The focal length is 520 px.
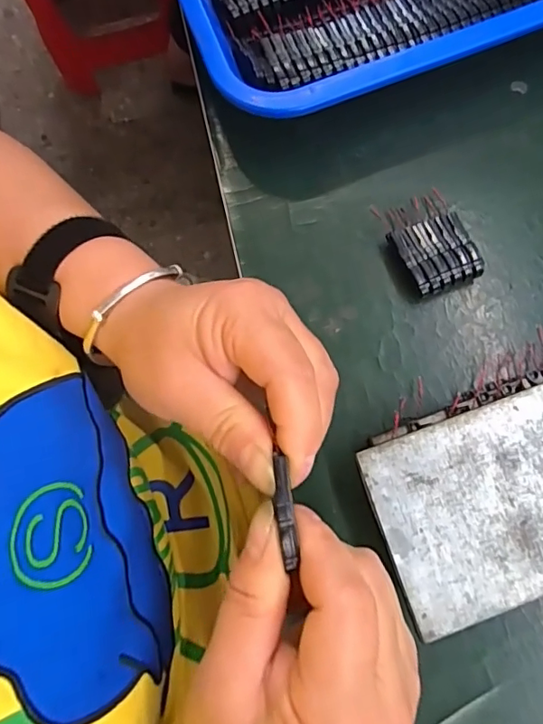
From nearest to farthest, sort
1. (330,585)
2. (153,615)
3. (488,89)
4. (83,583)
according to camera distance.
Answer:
(330,585) → (83,583) → (153,615) → (488,89)

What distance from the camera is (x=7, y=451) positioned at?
0.711ft

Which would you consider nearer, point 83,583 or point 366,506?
point 83,583

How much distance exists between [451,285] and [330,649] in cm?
17.6

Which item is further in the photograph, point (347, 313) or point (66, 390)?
point (347, 313)

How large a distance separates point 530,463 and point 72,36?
4.543ft

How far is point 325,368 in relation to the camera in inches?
8.21

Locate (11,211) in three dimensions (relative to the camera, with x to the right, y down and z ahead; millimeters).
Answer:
(-131, -80, 268)

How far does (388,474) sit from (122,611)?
0.409 ft

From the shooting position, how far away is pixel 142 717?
0.777 feet

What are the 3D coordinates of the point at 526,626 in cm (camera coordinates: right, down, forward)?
(11.9, 11.8, 25.3)

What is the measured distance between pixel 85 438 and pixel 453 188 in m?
0.230

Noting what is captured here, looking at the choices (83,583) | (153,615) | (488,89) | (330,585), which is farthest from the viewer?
(488,89)

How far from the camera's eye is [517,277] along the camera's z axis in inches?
10.78

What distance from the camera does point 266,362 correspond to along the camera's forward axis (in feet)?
0.622

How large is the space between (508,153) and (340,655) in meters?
0.264

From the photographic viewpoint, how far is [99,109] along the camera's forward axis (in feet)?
4.138

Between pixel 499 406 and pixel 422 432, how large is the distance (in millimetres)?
38

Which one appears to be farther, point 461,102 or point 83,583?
point 461,102

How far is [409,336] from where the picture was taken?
276 mm

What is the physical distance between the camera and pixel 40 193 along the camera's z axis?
278 mm

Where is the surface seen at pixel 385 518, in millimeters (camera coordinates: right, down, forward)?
(52, 66, 240)

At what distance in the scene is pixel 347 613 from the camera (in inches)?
6.82
